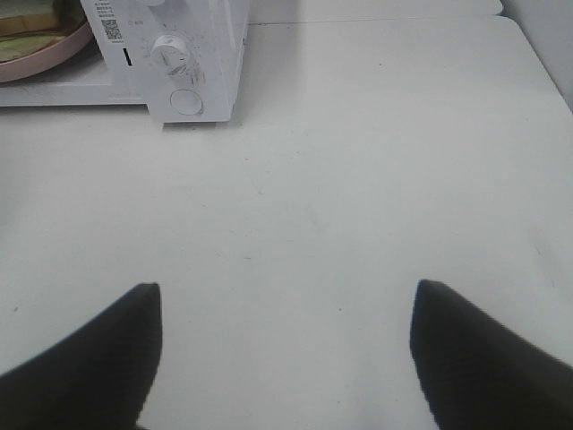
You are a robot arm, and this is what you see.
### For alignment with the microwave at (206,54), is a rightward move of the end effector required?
no

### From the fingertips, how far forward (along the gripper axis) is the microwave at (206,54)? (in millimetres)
The gripper's remaining advance to be level with the microwave at (206,54) is 374 millimetres.

